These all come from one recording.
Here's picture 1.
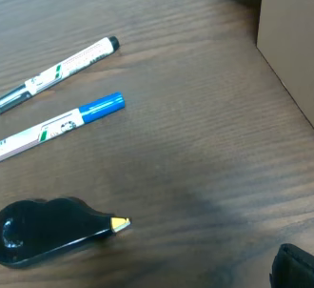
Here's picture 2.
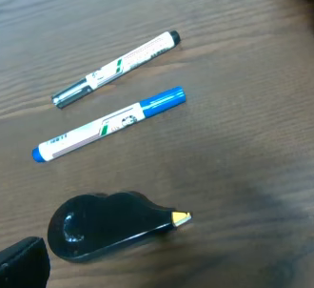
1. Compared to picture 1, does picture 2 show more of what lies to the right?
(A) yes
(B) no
B
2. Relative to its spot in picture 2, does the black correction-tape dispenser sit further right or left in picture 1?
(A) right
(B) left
B
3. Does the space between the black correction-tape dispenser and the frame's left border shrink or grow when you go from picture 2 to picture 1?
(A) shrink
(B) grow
A
